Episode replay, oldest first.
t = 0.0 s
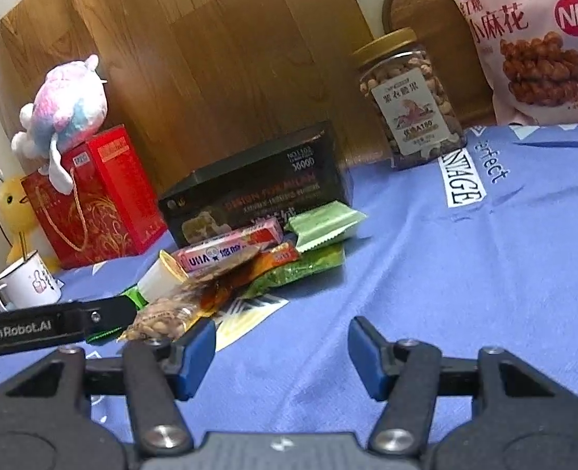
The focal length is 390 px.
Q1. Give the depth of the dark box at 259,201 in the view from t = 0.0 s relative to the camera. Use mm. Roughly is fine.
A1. about 380 mm

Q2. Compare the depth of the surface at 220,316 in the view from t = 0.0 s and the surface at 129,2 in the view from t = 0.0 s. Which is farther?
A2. the surface at 129,2 in the view from t = 0.0 s

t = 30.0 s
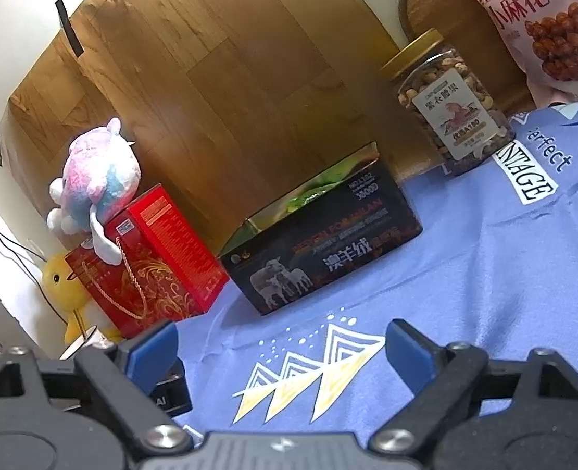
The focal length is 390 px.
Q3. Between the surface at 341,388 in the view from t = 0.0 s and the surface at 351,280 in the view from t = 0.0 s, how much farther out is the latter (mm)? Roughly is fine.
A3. about 80 mm

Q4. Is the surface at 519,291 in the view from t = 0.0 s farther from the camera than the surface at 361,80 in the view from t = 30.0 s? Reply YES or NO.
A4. NO

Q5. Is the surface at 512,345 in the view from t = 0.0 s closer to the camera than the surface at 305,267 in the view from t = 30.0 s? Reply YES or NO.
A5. YES

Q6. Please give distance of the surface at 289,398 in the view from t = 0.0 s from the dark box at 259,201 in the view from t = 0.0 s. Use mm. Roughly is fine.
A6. about 228 mm

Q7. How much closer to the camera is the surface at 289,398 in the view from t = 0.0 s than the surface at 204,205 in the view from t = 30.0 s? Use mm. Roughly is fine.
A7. 426 mm

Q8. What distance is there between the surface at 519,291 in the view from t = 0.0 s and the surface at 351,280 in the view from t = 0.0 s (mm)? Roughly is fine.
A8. about 114 mm

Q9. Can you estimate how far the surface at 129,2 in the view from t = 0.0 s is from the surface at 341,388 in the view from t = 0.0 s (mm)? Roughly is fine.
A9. about 591 mm

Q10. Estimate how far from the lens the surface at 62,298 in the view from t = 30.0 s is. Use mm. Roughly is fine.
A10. about 611 mm

